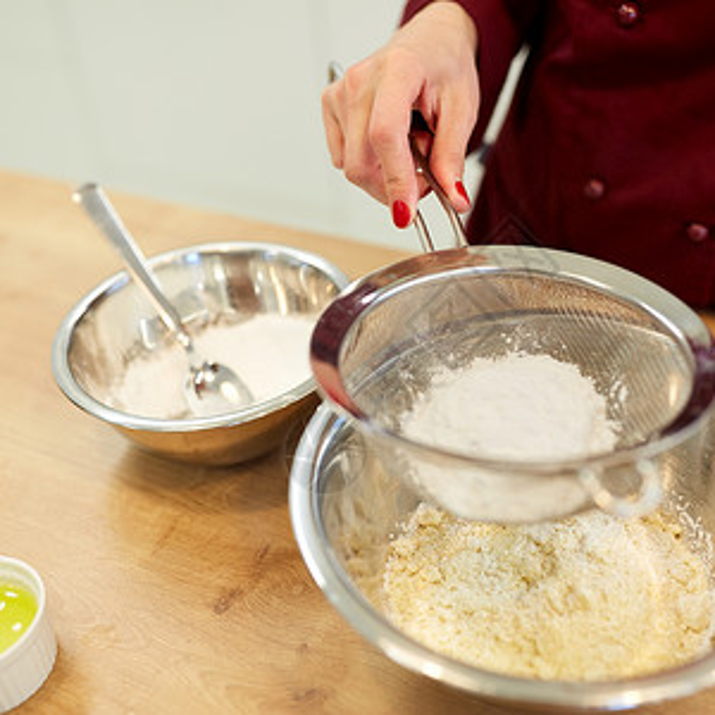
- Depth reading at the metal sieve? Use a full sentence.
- The distance from the camera to the metal sieve is 26 inches.
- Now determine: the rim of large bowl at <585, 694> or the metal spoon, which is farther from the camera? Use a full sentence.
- In terms of distance to the camera, between the rim of large bowl at <585, 694> and the metal spoon the larger belongs to the metal spoon.
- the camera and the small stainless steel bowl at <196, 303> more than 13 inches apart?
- yes
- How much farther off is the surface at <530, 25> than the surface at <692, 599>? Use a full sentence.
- With the surface at <692, 599> set to zero depth, the surface at <530, 25> sits at 9 inches.
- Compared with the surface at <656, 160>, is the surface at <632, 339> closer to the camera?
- yes
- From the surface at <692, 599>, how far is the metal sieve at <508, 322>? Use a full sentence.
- The real-world distance between the surface at <692, 599> and the metal sieve at <508, 322> is approximately 7 inches.
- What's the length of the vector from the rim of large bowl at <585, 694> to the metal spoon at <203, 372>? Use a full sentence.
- distance from the rim of large bowl at <585, 694> to the metal spoon at <203, 372> is roughly 12 inches
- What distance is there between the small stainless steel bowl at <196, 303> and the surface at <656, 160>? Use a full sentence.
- The small stainless steel bowl at <196, 303> and the surface at <656, 160> are 12 inches apart.
